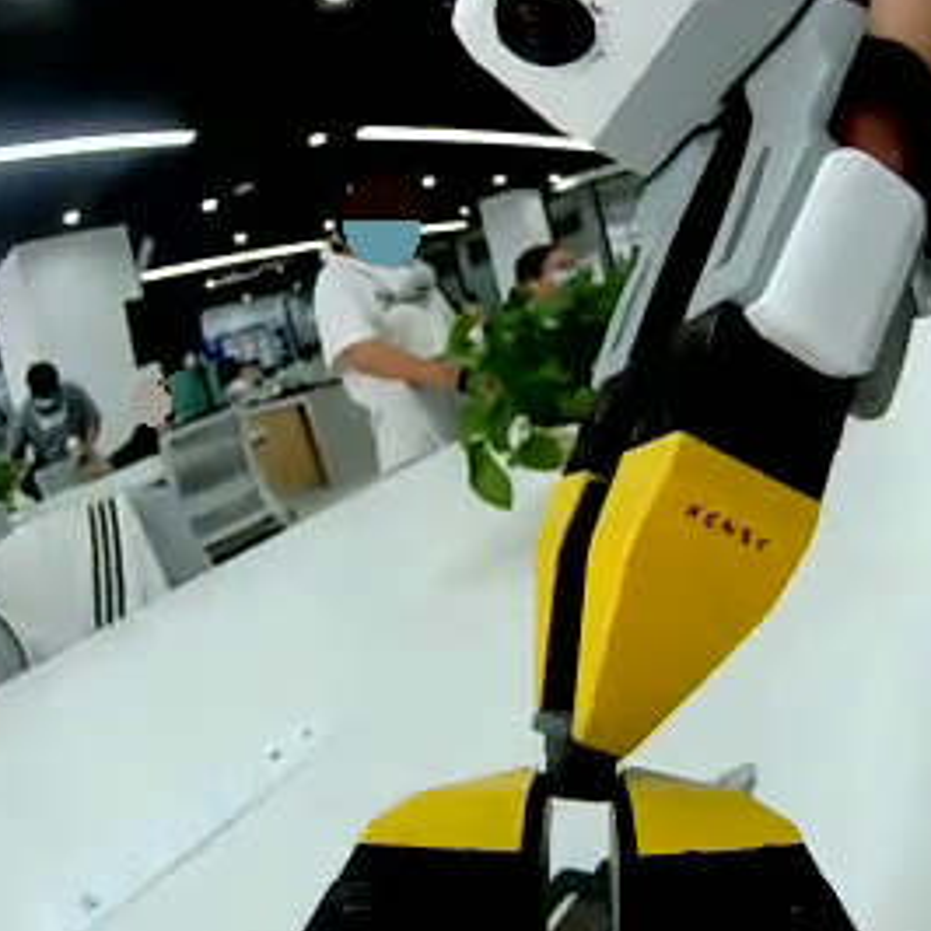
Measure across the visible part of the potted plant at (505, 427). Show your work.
Actual size ≈ 22.6 cm
Edge pixels: (486, 500), (541, 297)
Size in the image = √((541 − 486)² + (500 − 297)²) = 210 px
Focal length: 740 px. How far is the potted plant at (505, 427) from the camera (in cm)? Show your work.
Depth = focal length × actual size ÷ size in the image = 740 × 22.6 ÷ 210 = 79.6 cm
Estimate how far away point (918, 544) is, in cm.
58.6
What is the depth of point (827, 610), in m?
0.529
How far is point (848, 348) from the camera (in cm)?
9.9
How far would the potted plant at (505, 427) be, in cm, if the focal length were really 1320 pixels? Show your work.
Depth = focal length × actual size ÷ size in the image = 1320 × 22.6 ÷ 210 = 142.1 cm
